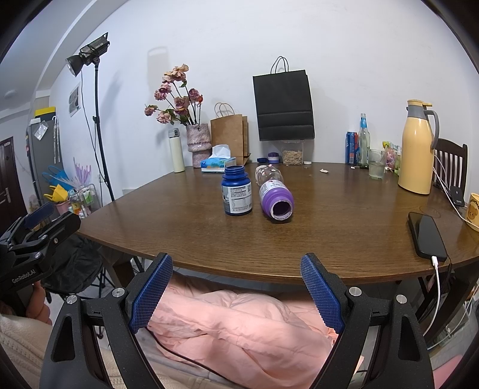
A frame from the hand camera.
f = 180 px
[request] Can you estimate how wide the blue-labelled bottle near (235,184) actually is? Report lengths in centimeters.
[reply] About 6.0 cm.
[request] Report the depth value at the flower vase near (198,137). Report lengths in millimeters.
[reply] About 899 mm.
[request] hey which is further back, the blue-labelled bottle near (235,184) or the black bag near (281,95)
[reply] The black bag.
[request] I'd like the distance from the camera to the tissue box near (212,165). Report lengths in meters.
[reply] About 0.792 m.
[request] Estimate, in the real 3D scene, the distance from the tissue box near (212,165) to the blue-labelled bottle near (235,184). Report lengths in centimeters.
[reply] About 46.0 cm.
